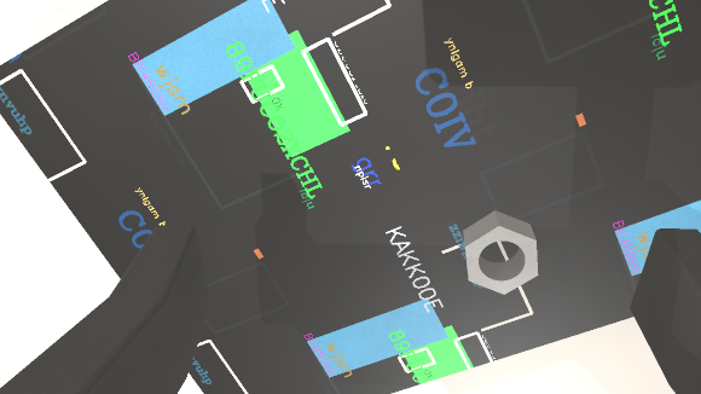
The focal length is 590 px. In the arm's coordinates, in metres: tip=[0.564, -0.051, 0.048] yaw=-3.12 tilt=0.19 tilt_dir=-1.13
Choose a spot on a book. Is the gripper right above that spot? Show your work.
Book: pixel (400, 128)
Spot straight below the gripper: (421, 177)
Offset right in the picture ≈ -0.007 m
Offset up in the picture ≈ 0.014 m
Picture right, in the arm's axes = (cos(yaw), sin(yaw)) = (cos(-3.12), sin(-3.12)) = (-1.000, -0.022)
Picture up, in the arm's axes = (-sin(yaw), cos(yaw)) = (0.022, -1.000)
Move = offset right · picture right + offset up · picture up = -0.007 · (-1.000, -0.022) + 0.014 · (0.022, -1.000) = (0.007, -0.014) m
Target = tip + move = (0.564, -0.051) + (0.007, -0.014) = (0.571, -0.065) m
Length of the move = √(0.007² + (-0.014)²) = 0.016 m
Lined up (within 0.02 m)? 0.016 < 0.02, so yes
